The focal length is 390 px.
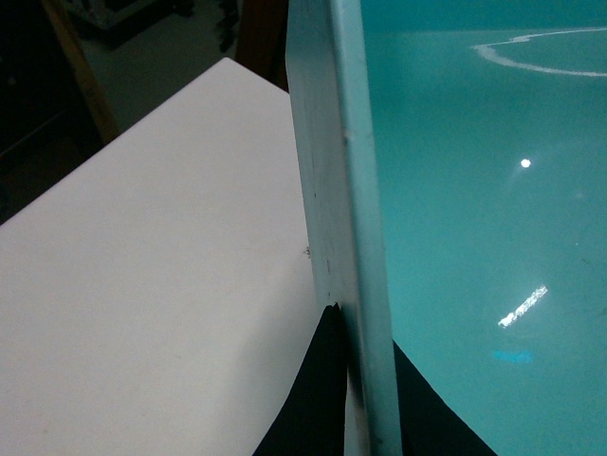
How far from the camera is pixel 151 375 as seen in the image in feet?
0.971

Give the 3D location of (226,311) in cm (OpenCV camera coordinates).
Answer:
(-7.4, 6.4, 33.0)

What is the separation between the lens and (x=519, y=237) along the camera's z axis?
173 millimetres

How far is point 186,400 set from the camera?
29.2 centimetres

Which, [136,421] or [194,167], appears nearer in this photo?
[136,421]

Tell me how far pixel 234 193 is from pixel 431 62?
26.3 cm

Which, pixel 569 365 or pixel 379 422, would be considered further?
pixel 569 365

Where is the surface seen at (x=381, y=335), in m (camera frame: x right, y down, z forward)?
(0.011, 0.016, 0.062)

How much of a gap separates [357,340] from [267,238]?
1.004 feet

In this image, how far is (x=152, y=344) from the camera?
307 millimetres

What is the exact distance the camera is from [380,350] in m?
0.063

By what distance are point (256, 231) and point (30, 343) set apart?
201 mm

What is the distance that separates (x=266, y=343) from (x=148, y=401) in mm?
98

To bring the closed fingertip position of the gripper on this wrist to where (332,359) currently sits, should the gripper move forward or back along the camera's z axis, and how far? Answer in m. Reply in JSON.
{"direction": "back", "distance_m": 0.023}

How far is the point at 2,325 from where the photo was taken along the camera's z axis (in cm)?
29.5

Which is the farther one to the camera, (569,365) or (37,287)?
(37,287)

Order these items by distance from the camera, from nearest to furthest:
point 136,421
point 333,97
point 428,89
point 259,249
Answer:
point 333,97 → point 428,89 → point 136,421 → point 259,249

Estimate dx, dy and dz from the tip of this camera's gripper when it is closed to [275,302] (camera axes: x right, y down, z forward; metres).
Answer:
(-0.041, 0.035, 0.238)

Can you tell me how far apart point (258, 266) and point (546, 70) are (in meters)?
0.260

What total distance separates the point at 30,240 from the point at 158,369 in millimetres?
163

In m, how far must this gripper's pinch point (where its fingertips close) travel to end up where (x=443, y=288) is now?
0.081

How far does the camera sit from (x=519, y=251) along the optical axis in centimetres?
17.2

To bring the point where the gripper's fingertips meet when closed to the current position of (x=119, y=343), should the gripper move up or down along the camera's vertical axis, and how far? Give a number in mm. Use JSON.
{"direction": "down", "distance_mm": 62}

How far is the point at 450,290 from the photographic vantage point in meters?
0.166

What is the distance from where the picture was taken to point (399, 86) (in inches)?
6.24

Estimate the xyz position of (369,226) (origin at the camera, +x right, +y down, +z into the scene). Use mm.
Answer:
(9, -2, 62)

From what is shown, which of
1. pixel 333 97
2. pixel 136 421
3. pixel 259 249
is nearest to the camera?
pixel 333 97
